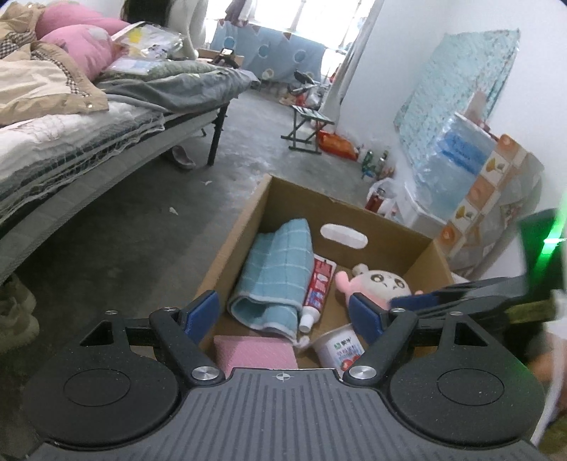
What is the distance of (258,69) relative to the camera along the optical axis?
3282mm

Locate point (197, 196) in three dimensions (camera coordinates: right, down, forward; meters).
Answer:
(-0.399, -0.169, 1.156)

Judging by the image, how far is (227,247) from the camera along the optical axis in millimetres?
232

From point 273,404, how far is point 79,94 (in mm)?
573

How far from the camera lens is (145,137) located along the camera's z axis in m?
0.65

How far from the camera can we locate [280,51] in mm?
3085

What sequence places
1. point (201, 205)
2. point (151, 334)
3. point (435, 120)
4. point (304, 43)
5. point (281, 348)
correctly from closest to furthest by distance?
point (151, 334), point (281, 348), point (201, 205), point (435, 120), point (304, 43)

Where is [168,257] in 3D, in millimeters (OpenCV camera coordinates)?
(-402, 81, 848)

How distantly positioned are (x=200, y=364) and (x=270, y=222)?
34.3 cm

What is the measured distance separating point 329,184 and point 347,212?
4.492ft

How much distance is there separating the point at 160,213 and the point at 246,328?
857 millimetres

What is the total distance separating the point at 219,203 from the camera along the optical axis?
3.850ft

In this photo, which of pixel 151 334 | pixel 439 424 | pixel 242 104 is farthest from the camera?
pixel 242 104

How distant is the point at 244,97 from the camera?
287.8cm

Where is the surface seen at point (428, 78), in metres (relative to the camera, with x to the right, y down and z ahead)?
(1.152, -1.241, 1.640)

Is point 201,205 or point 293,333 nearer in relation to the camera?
point 293,333

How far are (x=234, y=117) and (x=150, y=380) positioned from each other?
2402mm

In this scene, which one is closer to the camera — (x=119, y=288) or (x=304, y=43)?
(x=119, y=288)

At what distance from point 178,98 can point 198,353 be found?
2.425 feet

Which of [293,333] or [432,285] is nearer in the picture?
[293,333]

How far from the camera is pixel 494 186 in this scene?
608 mm

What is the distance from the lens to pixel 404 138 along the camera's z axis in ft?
6.22

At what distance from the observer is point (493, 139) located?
71.1 cm
